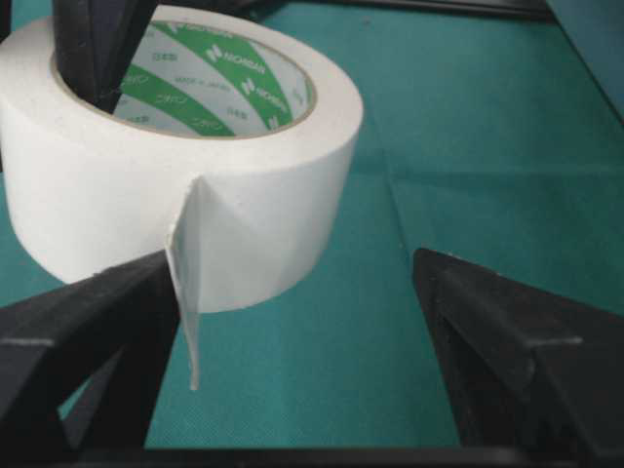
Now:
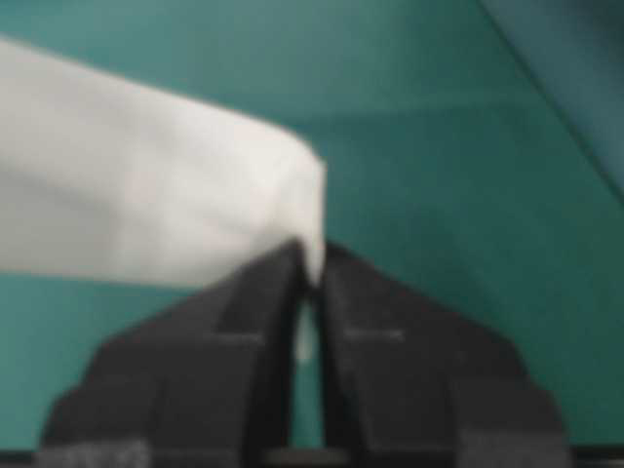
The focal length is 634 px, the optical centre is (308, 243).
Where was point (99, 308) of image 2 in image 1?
[302, 328]
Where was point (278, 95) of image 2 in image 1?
[440, 175]
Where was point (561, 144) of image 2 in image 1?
out of view
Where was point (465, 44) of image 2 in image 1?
[602, 148]
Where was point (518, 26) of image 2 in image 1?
out of view
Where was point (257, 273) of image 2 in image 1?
on the gripper
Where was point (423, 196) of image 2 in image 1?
[562, 275]
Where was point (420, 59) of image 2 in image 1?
[562, 158]
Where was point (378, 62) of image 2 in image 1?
[525, 157]
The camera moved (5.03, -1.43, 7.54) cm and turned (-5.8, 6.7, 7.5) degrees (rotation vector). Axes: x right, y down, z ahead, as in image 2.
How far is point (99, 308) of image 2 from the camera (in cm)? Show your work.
Match in image 1: (302, 328)
Lens distortion: small
With the camera's turn undone = (302, 328) rotated by (5.8, -6.7, -7.5) degrees = (235, 269)
Shift in x = 235 - 99 = 136 px
Pixels from centre = 235 - 308 = -73 px
Depth = (focal length * move right - pixels from centre * move ahead) / shift = (634 * 5.03 - (-73) * 7.54) / 136 = (3189.02 - (-550.42)) / 136 = 3739.44 / 136 = 27.5 cm
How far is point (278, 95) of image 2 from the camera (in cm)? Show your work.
Match in image 1: (440, 175)
Lens distortion: small
With the camera's turn undone = (440, 175) rotated by (5.8, -6.7, -7.5) degrees = (352, 99)
Shift in x = 352 - 278 = 74 px
Pixels from centre = 352 - 308 = 44 px
Depth = (focal length * move right - pixels from centre * move ahead) / shift = (634 * 5.03 - 44 * 7.54) / 74 = (3189.02 - 331.76) / 74 = 2857.26 / 74 = 38.6 cm
